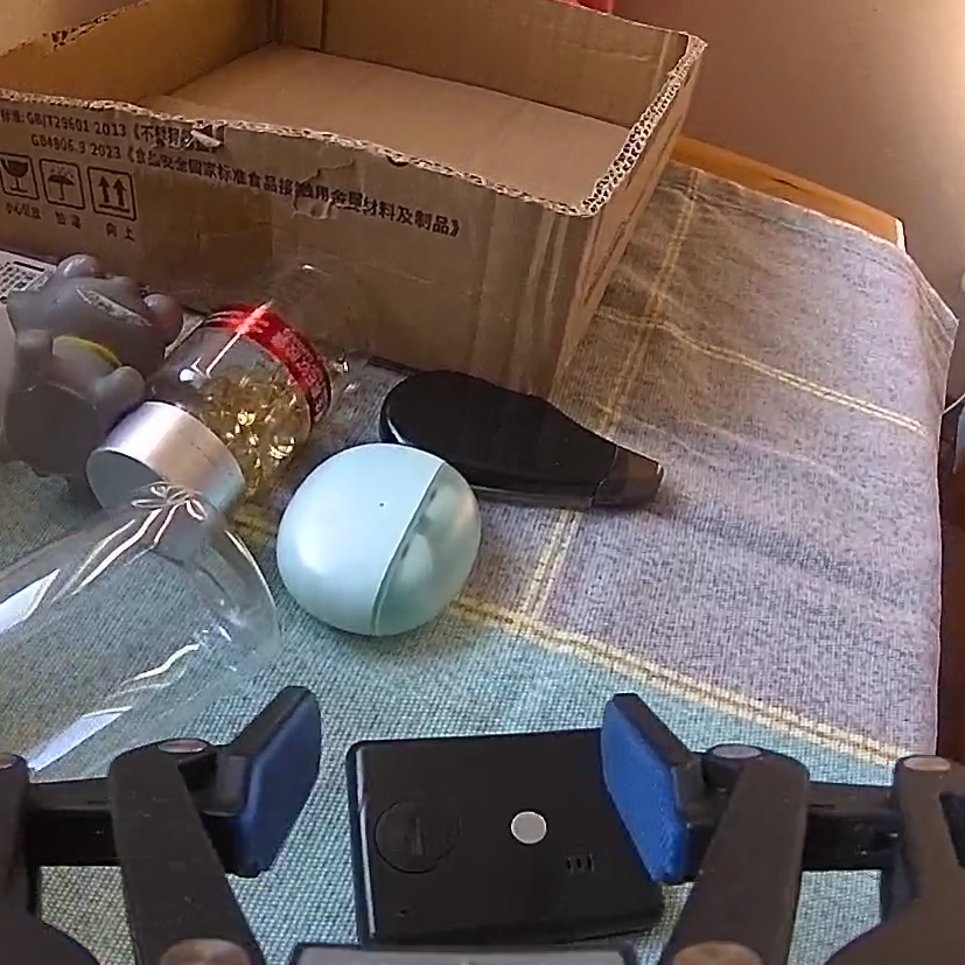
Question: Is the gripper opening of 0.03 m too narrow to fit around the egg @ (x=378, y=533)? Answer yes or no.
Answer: yes

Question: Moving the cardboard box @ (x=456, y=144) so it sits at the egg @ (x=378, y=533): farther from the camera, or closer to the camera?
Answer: closer

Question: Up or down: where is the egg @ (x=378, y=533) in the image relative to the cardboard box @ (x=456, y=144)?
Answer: down

